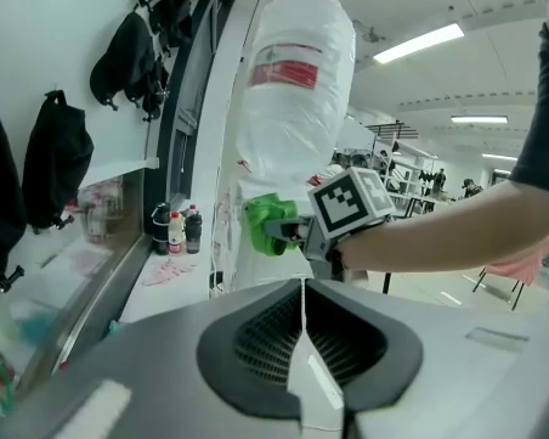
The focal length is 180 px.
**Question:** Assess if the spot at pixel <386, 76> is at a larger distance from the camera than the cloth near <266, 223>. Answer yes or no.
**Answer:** yes

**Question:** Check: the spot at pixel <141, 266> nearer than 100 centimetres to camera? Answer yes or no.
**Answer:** yes

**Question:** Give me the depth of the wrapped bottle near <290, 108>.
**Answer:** 31 centimetres

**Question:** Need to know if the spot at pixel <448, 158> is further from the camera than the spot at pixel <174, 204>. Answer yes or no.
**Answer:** yes

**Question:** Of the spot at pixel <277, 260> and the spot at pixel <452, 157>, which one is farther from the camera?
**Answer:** the spot at pixel <452, 157>

